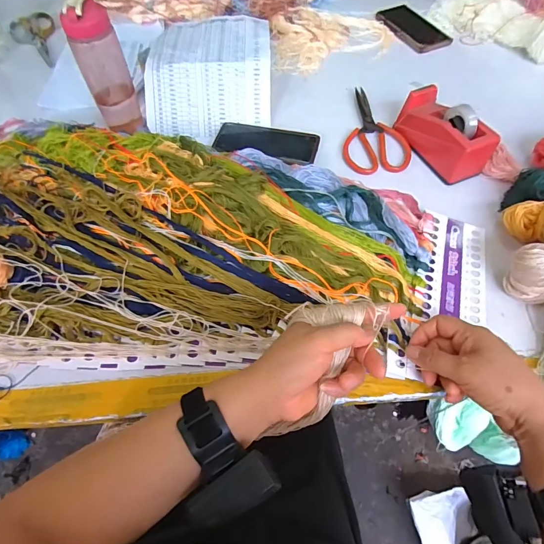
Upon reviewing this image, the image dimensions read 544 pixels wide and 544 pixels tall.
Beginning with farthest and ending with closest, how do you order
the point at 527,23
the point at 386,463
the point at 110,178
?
the point at 386,463, the point at 527,23, the point at 110,178

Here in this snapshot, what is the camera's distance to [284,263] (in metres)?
0.452

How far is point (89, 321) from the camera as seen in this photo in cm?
42.8

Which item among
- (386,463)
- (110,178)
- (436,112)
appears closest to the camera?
(110,178)

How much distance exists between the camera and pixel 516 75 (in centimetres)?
70.6

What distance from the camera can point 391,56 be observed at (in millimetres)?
739

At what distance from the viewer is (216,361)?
411mm

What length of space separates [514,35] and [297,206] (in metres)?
0.606

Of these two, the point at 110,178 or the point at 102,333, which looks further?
the point at 110,178

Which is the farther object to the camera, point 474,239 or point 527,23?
point 527,23

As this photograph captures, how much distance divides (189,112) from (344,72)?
31.0 cm

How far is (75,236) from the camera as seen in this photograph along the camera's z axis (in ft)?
1.475

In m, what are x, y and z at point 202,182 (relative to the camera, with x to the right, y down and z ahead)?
(-0.090, -0.113, 0.464)

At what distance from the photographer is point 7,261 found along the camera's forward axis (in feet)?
1.423

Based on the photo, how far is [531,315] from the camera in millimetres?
451

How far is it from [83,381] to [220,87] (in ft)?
1.635

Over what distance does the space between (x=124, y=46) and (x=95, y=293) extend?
0.597 metres

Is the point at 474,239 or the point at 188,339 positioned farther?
the point at 474,239

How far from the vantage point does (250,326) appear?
0.434 m

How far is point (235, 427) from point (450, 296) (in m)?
0.316

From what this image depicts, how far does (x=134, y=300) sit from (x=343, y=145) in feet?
1.346

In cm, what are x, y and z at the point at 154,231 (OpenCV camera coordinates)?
(-14.7, -5.0, 45.0)

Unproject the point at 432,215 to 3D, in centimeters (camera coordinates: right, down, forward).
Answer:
(22.1, -7.7, 51.9)
